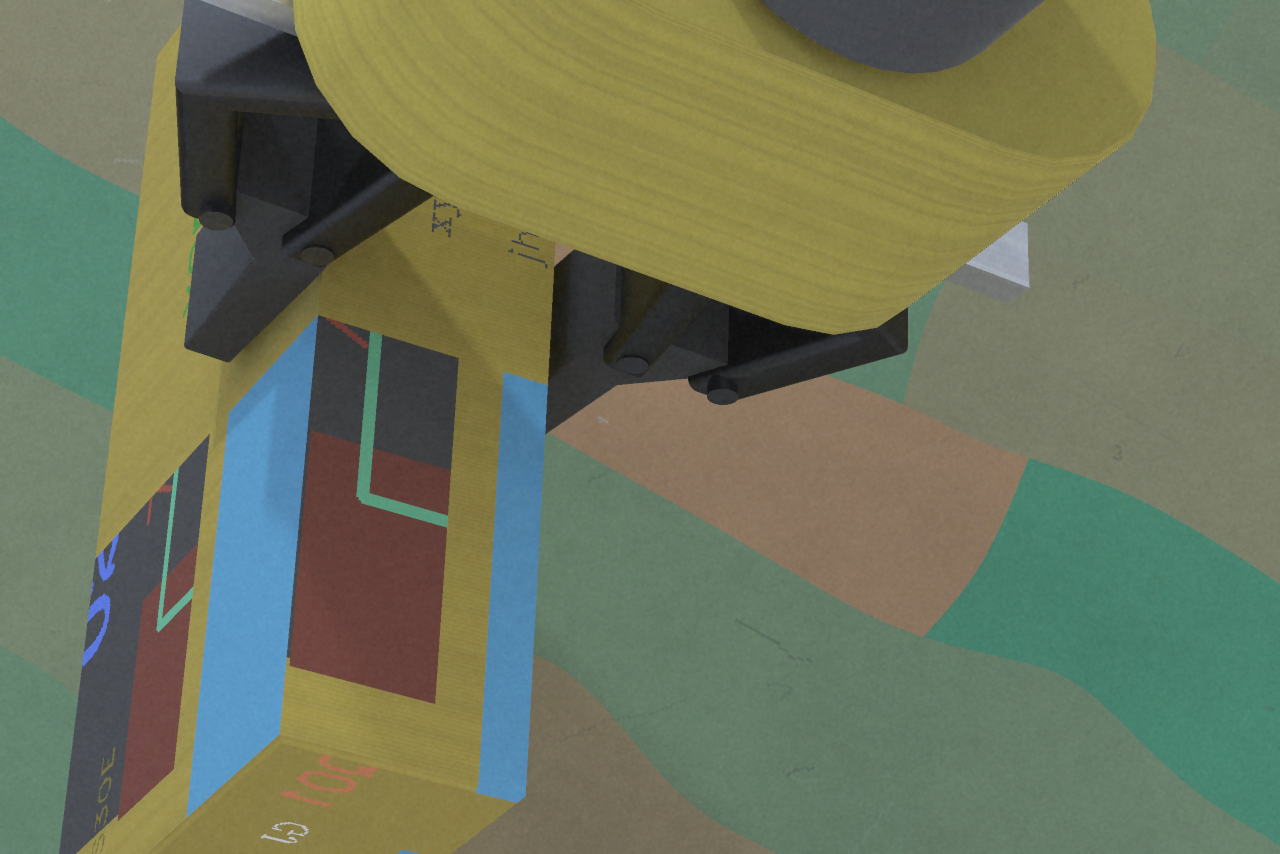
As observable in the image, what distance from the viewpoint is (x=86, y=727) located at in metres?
0.535

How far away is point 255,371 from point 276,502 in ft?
0.099

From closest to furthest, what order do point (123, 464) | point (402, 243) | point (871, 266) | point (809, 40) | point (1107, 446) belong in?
point (809, 40) → point (871, 266) → point (402, 243) → point (123, 464) → point (1107, 446)

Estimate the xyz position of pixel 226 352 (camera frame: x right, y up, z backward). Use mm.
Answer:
(-59, 11, -513)

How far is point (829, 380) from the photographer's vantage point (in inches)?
26.00

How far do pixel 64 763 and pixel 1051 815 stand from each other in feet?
0.576

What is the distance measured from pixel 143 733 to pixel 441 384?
0.218ft

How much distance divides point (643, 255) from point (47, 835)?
232 millimetres

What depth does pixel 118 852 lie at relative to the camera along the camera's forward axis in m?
0.506

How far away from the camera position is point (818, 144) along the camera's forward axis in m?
0.434

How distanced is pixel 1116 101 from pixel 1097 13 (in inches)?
0.50

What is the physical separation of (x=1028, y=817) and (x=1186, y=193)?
120 millimetres

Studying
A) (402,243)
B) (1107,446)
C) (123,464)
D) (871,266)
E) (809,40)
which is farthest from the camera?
(1107,446)

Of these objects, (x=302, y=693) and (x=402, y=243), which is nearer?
(x=302, y=693)

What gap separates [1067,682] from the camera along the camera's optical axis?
0.648m

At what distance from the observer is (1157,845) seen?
2.106 feet

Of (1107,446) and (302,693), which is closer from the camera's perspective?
(302,693)

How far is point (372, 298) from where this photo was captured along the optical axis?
497mm

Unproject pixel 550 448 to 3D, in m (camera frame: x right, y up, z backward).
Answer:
(-0.016, -0.004, -0.658)

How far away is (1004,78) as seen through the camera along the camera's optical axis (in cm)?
44.0

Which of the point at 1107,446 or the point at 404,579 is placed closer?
the point at 404,579

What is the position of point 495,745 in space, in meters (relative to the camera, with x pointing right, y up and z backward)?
(-0.019, -0.042, -0.475)

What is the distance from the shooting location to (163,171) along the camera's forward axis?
1.903ft
